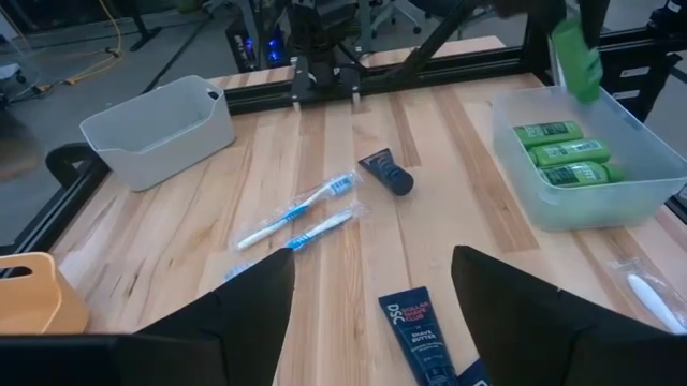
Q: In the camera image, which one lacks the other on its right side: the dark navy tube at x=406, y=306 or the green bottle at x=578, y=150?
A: the green bottle
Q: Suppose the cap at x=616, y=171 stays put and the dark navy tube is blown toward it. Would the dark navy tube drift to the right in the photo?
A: yes
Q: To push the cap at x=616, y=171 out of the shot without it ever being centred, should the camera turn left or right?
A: left
